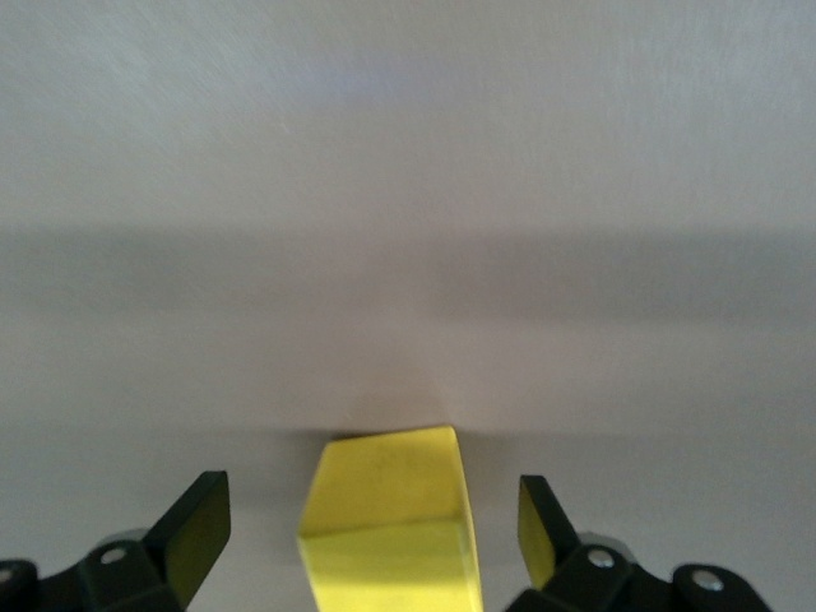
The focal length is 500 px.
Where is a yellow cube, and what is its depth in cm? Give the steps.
Position in the image: (389, 523)
Edges: (297, 537), (472, 517)
Apparent size = √((472 - 297)² + (537 - 517)²) = 176 px
Real size ≈ 5.1 cm
Distance = focal length × real size / apparent size = 500 × 5.1 / 176 = 14.5 cm
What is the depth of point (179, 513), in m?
0.124
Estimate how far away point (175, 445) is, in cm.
18.8
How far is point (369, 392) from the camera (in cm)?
17.9
